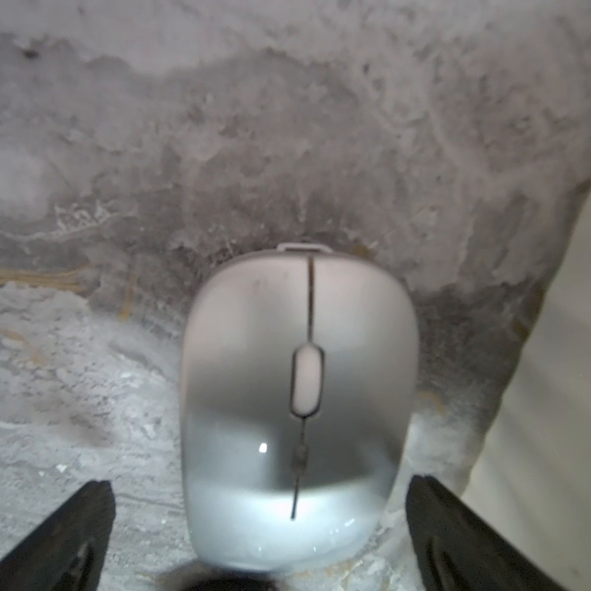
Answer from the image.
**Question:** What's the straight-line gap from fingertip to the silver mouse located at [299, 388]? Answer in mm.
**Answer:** 42mm

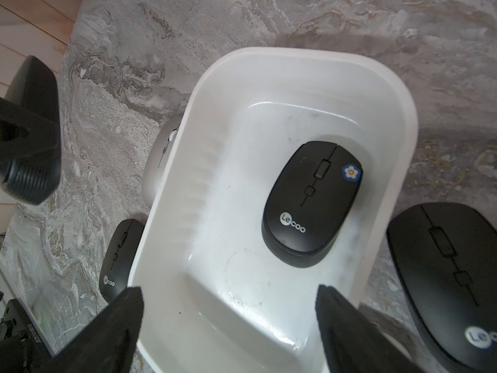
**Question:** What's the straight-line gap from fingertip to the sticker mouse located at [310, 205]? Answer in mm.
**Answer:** 100mm

